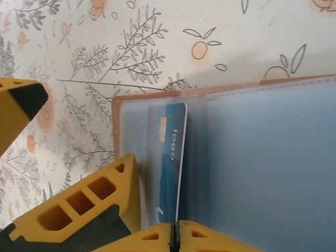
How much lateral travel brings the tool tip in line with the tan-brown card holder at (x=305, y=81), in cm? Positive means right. +4.6
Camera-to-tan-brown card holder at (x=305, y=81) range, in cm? 9.2
